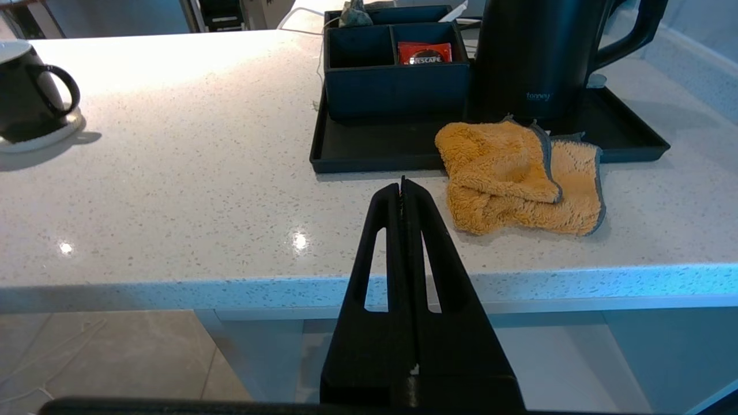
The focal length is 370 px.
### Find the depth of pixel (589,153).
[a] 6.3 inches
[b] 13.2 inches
[b] 13.2 inches

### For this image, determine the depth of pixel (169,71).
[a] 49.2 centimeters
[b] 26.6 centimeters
[a] 49.2 centimeters

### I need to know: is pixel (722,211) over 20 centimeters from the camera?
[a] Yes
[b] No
[a] Yes

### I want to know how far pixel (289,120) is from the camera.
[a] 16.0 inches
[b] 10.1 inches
[a] 16.0 inches

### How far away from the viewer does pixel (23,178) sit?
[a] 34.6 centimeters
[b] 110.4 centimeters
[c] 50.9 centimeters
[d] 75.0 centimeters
[a] 34.6 centimeters

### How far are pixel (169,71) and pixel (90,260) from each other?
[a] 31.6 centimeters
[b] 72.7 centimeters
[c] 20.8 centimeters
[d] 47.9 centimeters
[a] 31.6 centimeters

